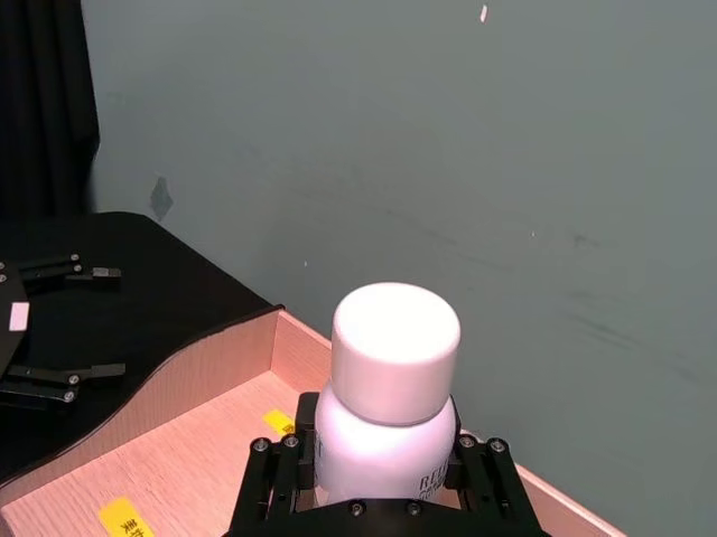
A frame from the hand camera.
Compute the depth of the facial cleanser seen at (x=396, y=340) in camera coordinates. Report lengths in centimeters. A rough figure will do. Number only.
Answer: 11
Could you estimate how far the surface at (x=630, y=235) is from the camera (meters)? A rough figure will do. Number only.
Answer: 0.31
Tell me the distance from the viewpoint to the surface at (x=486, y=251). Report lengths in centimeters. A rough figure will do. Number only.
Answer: 38
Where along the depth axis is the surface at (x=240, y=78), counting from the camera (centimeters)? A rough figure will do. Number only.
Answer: 54
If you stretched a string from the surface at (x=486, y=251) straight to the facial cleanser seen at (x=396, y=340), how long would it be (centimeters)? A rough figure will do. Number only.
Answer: 29
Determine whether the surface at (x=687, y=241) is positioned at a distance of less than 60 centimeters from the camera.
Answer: Yes
